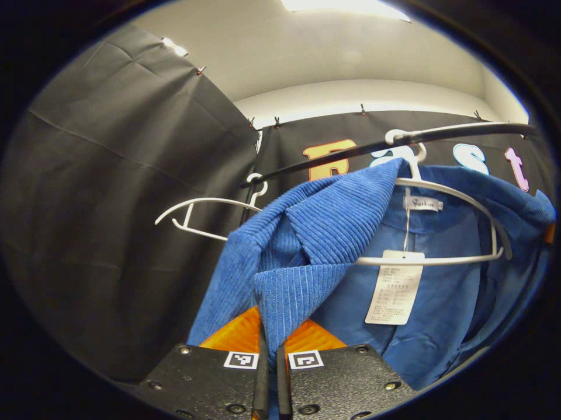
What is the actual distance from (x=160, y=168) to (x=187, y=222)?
348mm

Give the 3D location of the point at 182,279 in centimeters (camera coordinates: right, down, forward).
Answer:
(-36.2, 29.2, 58.1)

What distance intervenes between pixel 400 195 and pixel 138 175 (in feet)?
2.098

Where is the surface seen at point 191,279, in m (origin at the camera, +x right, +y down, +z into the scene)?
(-0.344, 0.305, 0.618)

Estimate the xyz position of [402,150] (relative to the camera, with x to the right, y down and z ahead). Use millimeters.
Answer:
(546, -303, 660)

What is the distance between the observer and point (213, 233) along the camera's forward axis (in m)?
0.762

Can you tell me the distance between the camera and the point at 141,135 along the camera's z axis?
0.430 metres

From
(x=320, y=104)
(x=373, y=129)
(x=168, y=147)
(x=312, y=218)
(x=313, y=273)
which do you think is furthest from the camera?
(x=320, y=104)

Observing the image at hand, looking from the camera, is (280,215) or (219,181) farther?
(219,181)

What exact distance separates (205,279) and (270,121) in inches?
44.02

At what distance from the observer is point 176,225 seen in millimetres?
317

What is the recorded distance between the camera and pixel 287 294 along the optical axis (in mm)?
110

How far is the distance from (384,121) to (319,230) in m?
0.953

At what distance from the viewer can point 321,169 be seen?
0.818 metres

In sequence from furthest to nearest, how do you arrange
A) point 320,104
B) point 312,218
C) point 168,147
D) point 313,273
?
1. point 320,104
2. point 168,147
3. point 312,218
4. point 313,273

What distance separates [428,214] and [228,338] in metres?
0.237

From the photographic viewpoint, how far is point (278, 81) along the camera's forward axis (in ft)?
5.552

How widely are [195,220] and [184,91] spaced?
24.87 inches

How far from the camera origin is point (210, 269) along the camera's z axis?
0.720 metres

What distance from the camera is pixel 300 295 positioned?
0.358ft

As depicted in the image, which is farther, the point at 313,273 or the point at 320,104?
the point at 320,104

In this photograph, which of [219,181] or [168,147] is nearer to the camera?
[168,147]

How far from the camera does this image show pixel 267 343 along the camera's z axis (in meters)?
0.081
